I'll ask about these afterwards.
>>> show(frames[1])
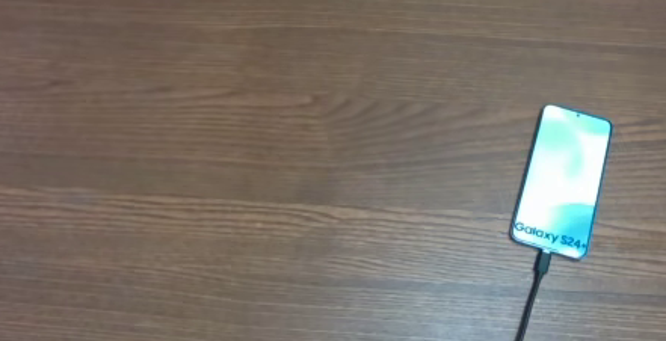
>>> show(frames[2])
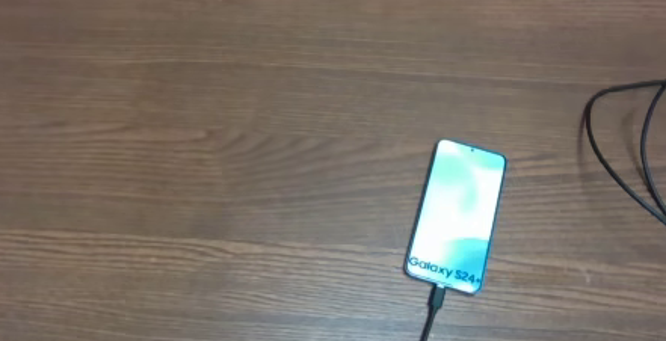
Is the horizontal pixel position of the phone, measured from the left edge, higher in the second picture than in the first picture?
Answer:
no
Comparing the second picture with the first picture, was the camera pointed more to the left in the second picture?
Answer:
no
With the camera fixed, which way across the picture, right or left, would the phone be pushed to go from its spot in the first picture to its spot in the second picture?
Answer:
left
